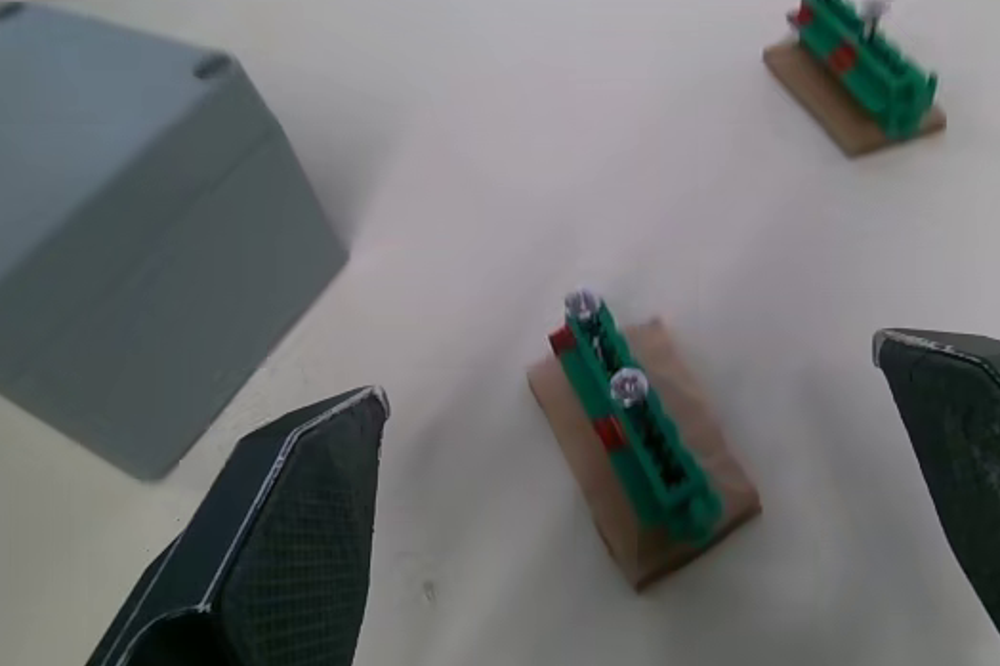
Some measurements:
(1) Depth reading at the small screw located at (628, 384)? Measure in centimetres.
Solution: 12.3 cm from the camera.
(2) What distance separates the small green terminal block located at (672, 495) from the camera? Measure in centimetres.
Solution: The camera is 11.6 cm from the small green terminal block located at (672, 495).
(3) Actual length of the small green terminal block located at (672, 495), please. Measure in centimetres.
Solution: Estimated 4.5 cm.
